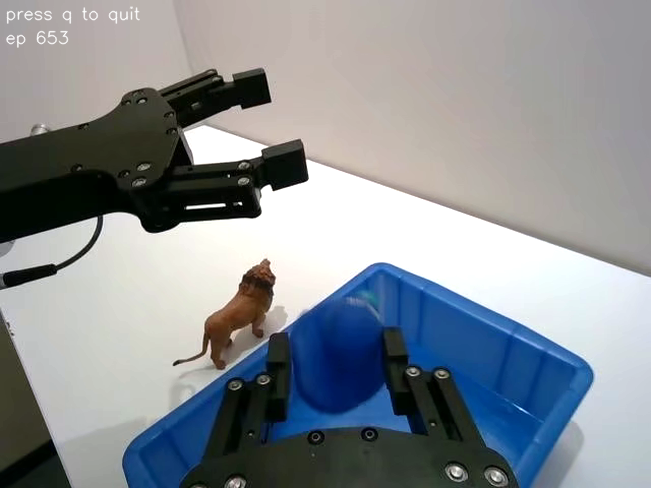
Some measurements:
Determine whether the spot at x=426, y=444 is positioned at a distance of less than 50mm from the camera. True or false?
False.

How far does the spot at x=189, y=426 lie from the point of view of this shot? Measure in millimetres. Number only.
255

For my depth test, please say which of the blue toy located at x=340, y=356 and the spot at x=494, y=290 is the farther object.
spot at x=494, y=290

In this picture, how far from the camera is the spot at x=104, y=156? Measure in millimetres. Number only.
171

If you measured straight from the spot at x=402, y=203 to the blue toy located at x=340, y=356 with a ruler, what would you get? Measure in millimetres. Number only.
435

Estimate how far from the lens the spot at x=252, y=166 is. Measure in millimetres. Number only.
168

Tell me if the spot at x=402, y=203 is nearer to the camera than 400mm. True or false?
False.

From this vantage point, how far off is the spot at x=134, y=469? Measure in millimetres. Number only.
225

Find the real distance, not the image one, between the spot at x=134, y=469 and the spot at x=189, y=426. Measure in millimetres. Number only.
38

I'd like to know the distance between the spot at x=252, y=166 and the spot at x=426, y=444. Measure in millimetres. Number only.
121

